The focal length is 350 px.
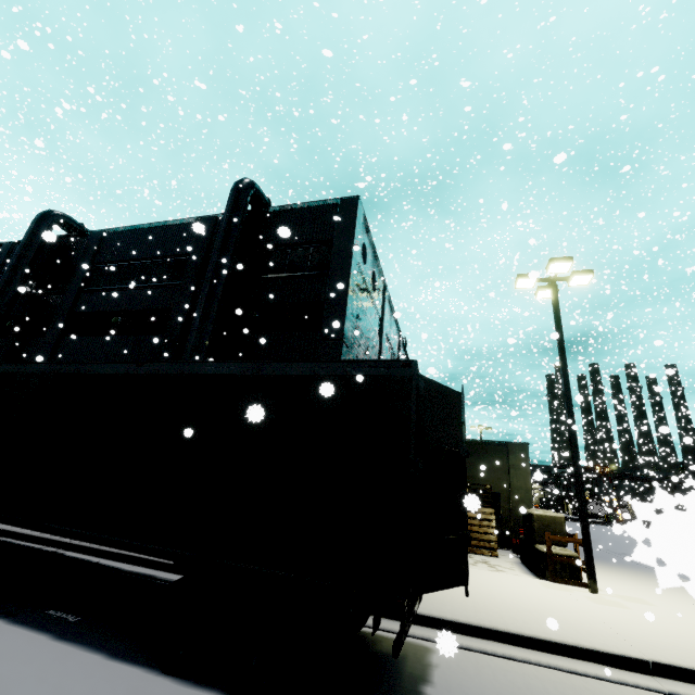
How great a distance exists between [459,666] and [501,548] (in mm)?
13710

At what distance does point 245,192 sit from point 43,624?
650 inches

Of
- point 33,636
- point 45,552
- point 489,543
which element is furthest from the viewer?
point 489,543

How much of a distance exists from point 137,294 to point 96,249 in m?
5.33

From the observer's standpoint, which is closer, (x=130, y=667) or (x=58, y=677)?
(x=58, y=677)

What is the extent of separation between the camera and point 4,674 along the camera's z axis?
386cm

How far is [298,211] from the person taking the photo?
17.7 m

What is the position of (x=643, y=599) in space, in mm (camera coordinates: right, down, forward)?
(7784, 6641, 9141)

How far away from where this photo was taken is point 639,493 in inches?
2879

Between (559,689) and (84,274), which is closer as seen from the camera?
(559,689)

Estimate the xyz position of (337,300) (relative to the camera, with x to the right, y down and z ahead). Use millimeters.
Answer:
(-439, -2009, 14781)

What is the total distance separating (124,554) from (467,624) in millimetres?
7746

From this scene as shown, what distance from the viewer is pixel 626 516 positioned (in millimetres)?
8555

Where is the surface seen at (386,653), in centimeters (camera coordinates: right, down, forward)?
(59, 467, 531)

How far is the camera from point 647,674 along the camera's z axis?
5336mm

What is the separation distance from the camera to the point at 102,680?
12.9ft

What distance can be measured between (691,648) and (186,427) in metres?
9.41

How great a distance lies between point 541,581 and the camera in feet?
32.9

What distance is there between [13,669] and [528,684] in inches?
255

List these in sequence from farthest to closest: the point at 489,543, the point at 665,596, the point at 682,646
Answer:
the point at 489,543 → the point at 665,596 → the point at 682,646

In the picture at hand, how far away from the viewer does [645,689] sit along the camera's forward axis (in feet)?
16.4

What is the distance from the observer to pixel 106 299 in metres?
19.0

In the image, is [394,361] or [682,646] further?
[682,646]
